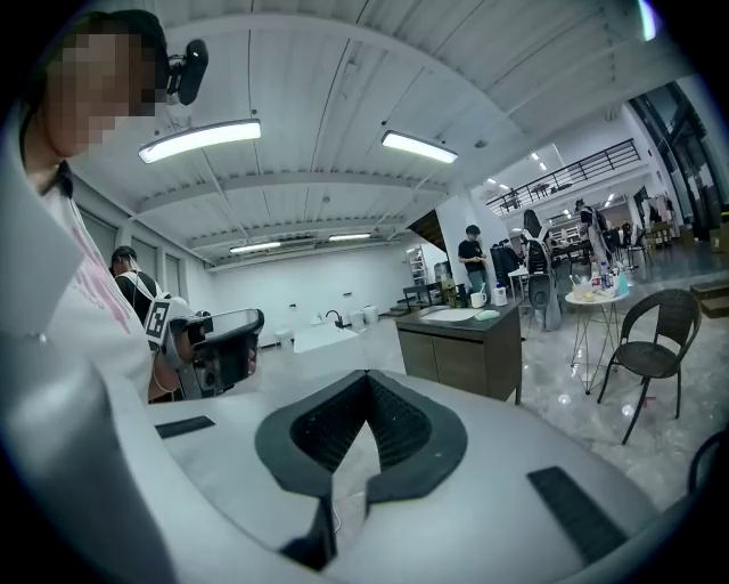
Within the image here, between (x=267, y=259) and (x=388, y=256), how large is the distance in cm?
393.0

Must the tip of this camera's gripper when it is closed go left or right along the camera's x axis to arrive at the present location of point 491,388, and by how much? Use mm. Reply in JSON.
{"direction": "right", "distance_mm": 688}

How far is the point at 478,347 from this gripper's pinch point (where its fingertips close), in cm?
88.0

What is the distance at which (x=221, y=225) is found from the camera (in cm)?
275.8

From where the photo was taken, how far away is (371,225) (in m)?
4.497

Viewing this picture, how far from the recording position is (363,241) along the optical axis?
5.539 m

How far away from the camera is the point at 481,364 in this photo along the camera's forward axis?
2.395 ft

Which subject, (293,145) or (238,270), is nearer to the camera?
(293,145)

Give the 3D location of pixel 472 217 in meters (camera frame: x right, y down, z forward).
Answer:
(2.071, -1.340, 2.960)

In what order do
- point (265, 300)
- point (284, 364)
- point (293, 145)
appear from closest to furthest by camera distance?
1. point (293, 145)
2. point (284, 364)
3. point (265, 300)

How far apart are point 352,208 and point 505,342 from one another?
3.758 meters

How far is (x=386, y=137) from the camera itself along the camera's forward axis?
4.958 feet

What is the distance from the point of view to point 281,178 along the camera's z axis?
2.055 metres

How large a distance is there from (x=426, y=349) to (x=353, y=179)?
8.552 feet

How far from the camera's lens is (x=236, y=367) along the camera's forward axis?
0.206 meters

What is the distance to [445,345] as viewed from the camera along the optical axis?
3.080 feet

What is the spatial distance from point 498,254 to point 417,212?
2344 millimetres

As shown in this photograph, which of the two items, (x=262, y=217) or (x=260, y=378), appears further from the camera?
(x=262, y=217)

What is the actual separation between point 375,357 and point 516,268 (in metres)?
3.610

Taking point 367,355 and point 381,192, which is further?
point 381,192

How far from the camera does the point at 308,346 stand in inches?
74.77

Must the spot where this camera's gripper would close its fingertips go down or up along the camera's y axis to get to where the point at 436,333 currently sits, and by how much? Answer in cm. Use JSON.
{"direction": "down", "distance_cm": 24.4}

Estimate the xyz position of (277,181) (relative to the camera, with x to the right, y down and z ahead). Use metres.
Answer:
(-1.256, -1.442, 2.029)

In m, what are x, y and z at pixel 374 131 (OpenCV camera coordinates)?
(0.084, -1.882, 1.693)

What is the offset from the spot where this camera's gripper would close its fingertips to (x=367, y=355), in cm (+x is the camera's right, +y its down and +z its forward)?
(0.8, 116.0, 273.4)

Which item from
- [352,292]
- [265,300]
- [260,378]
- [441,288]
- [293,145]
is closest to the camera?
[293,145]

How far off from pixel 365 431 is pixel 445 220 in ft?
14.009
